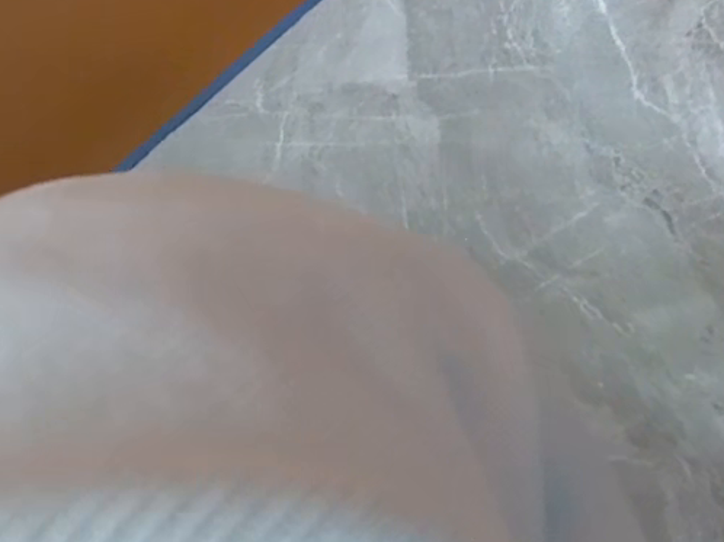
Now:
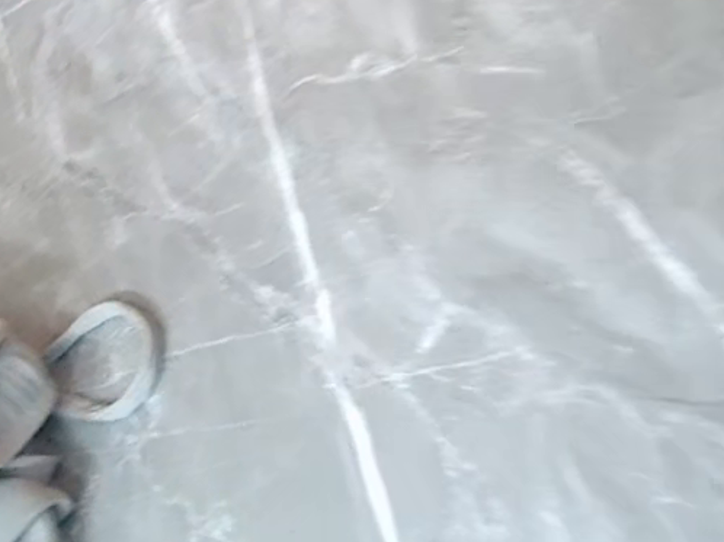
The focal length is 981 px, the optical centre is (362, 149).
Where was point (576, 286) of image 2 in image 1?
out of view
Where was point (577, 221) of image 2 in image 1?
out of view
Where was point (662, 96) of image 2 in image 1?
out of view
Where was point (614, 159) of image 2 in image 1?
out of view
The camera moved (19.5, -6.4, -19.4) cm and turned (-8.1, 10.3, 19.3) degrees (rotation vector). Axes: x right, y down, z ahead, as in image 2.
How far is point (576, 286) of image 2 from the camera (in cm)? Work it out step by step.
Match in image 1: out of view, so can't triangulate
Estimated depth ≈ 33.8 cm
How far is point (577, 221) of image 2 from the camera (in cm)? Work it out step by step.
Match in image 1: out of view, so can't triangulate
Estimated depth ≈ 34.9 cm
